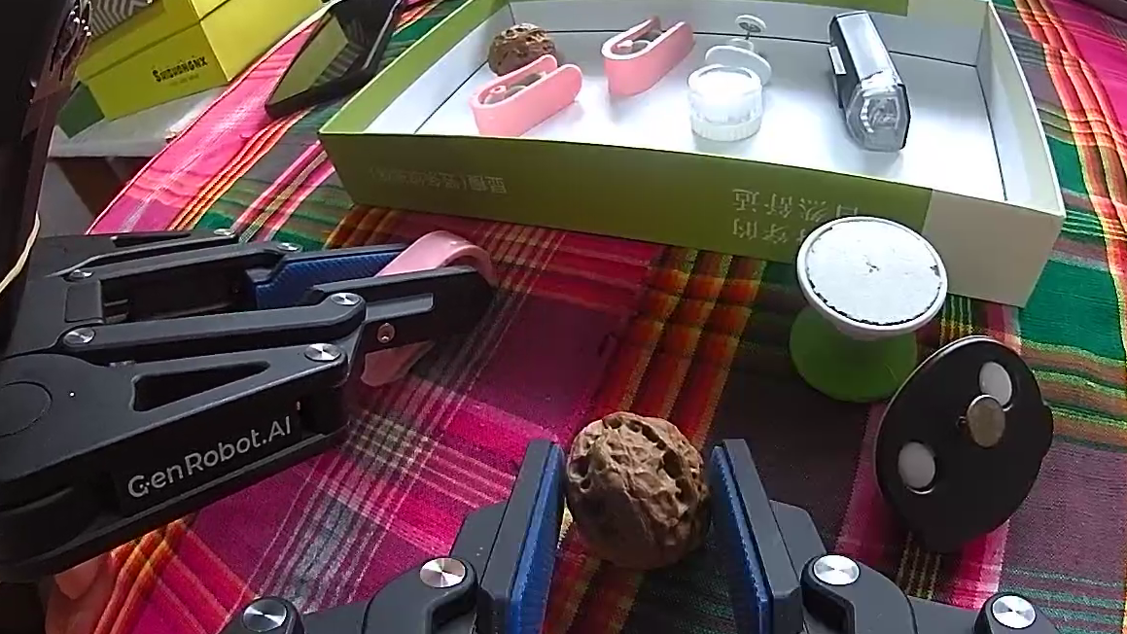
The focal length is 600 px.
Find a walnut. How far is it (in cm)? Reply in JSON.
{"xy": [637, 496], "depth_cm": 10.4}
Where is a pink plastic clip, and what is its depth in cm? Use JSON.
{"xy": [643, 52], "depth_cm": 22.5}
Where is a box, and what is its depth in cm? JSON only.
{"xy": [616, 166], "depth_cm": 16.0}
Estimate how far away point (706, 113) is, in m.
0.202
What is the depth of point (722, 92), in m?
0.197
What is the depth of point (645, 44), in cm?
23.9
